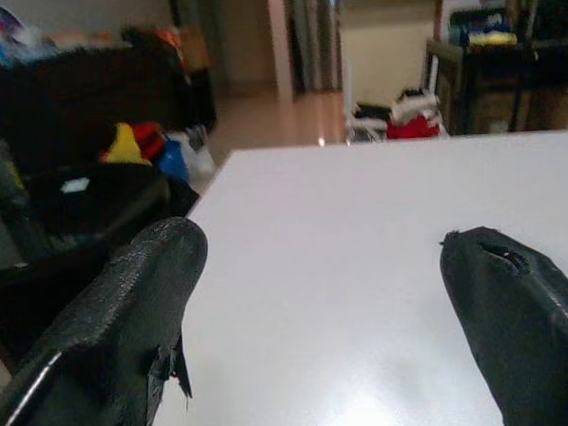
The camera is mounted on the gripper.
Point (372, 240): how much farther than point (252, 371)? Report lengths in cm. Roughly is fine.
13 cm.
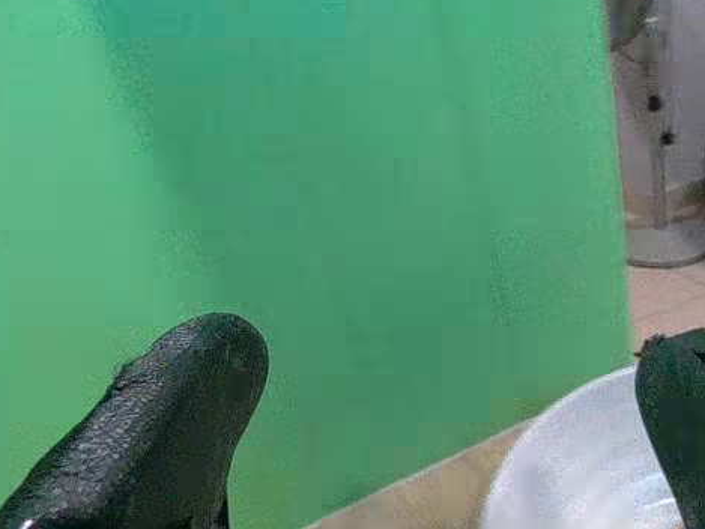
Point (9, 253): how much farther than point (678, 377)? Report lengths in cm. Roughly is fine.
17 cm.
